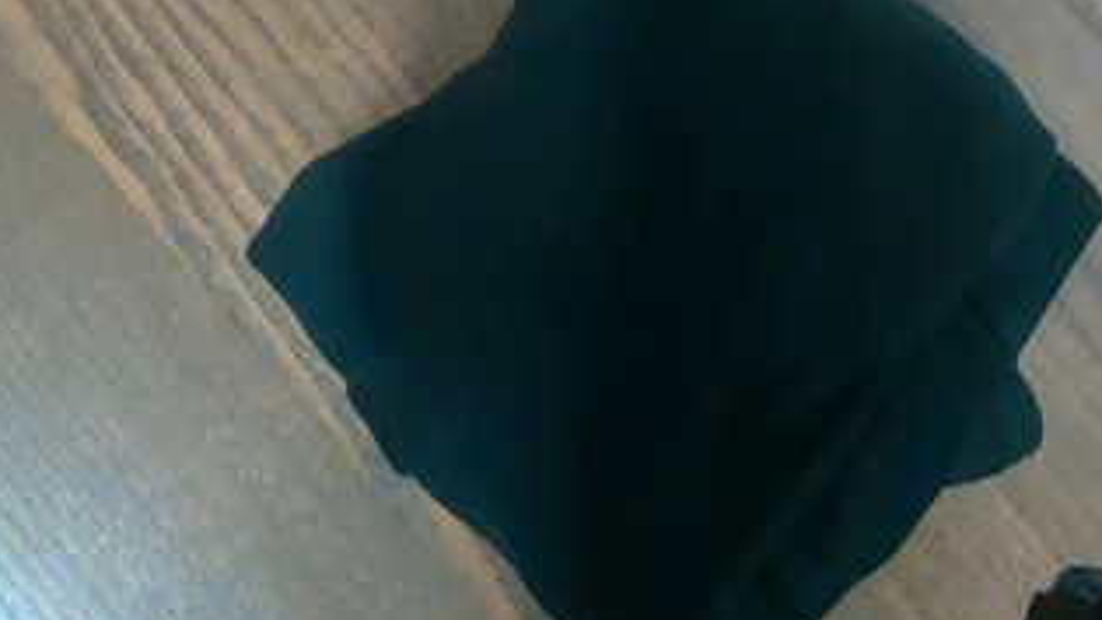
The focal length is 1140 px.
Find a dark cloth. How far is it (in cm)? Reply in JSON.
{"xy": [669, 271], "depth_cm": 27.9}
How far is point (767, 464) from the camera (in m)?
0.28
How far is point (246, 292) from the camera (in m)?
0.30
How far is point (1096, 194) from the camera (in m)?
0.37
